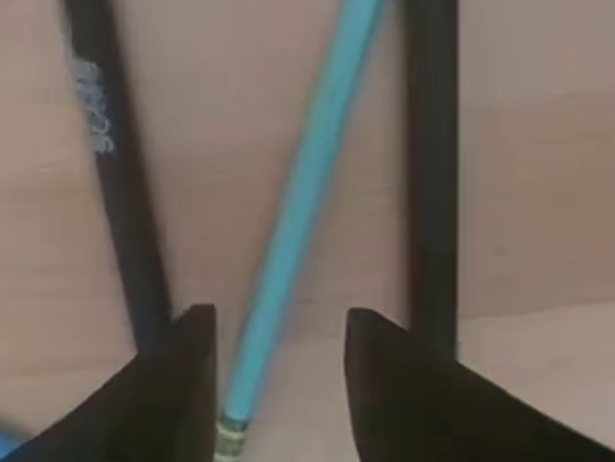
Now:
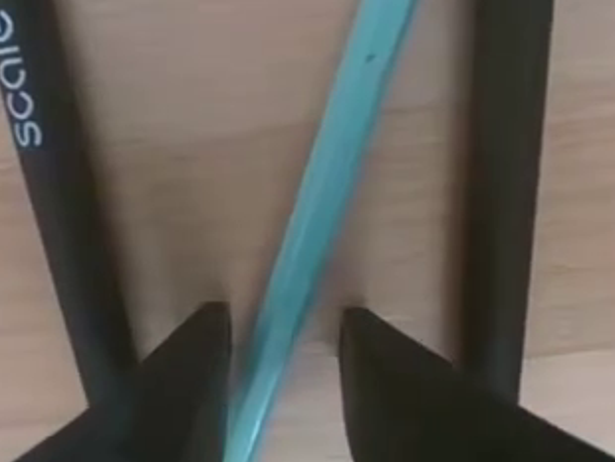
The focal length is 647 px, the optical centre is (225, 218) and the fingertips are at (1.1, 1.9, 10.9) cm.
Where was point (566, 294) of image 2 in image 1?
[487, 269]
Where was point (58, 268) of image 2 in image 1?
[119, 245]
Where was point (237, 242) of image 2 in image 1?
[242, 224]
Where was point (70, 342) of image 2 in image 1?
[126, 302]
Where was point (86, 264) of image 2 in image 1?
[138, 238]
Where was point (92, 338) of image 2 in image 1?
[141, 299]
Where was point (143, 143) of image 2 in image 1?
[178, 150]
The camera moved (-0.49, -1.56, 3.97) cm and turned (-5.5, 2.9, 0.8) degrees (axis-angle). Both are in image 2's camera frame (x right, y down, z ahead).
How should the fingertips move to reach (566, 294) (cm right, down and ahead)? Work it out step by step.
Match in image 1: (487, 269)
Lens distortion: small
With the camera's turn undone = (487, 269) rotated by (5.5, -2.9, -0.8) degrees = (449, 203)
Parallax in x = 449 − 566 = -117 px
Pixels from centre = 449 − 225 = 224 px
Depth = (focal length × move right − pixels from centre × move ahead) ÷ parallax = (647 × (-0.49) − 224 × 3.97) ÷ (-117) = (-317.03 − 889.28) ÷ (-117) = -1206.31 ÷ (-117) = 10.3 cm
Right of the camera = (x − centre x) × depth ÷ focal length = (566 − 225) × 10.3 ÷ 647 = 5.4 cm
Down from the camera = (y − centre y) × depth ÷ focal length = (294 − 218) × 10.3 ÷ 647 = 1.2 cm
From the fingertips = (right, down, depth) − fingertips = (5.4, 1.2, 10.3) − (1.1, 1.9, 10.9) = (4.3, -0.7, -0.6) cm
Between the fingers? maybe
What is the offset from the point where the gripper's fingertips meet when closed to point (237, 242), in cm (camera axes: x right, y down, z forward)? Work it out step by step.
Match in image 1: (242, 224)
Lens distortion: small
With the camera's turn undone = (242, 224) rotated by (5.5, -2.9, -0.8) degrees = (209, 162)
Parallax in y = 162 − 242 = -80 px
Pixels from centre = 162 − 218 = -56 px
Depth = (focal length × move down − pixels from centre × move ahead) ÷ parallax = (647 × (-1.56) − (-56) × 3.97) ÷ (-80) = (-1009.32 − (-222.32)) ÷ (-80) = -787 ÷ (-80) = 9.8 cm
Right of the camera = (x − centre x) × depth ÷ focal length = (237 − 225) × 9.8 ÷ 647 = 0.2 cm
Down from the camera = (y − centre y) × depth ÷ focal length = (242 − 218) × 9.8 ÷ 647 = 0.4 cm
From the fingertips = (right, down, depth) − fingertips = (0.2, 0.4, 9.8) − (1.1, 1.9, 10.9) = (-0.9, -1.5, -1.1) cm
Between the fingers? maybe
